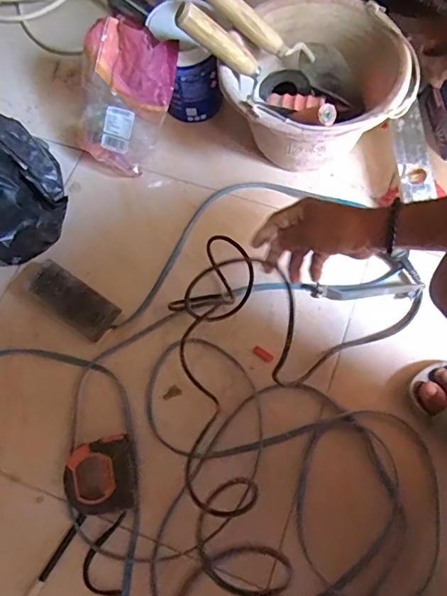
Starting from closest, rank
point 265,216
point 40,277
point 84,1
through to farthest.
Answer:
point 40,277
point 265,216
point 84,1

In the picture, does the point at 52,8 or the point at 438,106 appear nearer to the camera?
the point at 438,106

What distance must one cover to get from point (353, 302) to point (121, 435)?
362 millimetres

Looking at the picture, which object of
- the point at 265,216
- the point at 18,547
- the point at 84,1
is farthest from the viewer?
the point at 84,1

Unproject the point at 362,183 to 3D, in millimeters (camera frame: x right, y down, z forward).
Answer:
(216, -178, 731)

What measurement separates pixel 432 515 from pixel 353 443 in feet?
0.40

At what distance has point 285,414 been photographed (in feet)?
2.03

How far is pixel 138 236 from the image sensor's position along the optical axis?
71.9cm

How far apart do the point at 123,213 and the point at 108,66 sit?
0.678ft

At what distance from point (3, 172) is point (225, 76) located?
32.4 cm

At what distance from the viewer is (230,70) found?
64.0 centimetres

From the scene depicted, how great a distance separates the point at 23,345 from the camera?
661mm

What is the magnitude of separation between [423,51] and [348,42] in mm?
122

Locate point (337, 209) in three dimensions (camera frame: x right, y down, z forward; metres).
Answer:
(0.120, -0.093, 0.495)

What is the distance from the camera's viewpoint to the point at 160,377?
64.7 cm

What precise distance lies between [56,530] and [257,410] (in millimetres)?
292

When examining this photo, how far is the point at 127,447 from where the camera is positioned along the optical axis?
0.59 m

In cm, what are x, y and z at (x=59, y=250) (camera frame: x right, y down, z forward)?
(-25.0, -7.2, 71.9)

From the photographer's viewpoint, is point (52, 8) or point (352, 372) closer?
point (352, 372)

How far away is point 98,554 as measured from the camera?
570 millimetres

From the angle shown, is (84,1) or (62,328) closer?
(62,328)

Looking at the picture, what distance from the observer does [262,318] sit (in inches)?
26.15

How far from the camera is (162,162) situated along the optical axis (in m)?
0.75
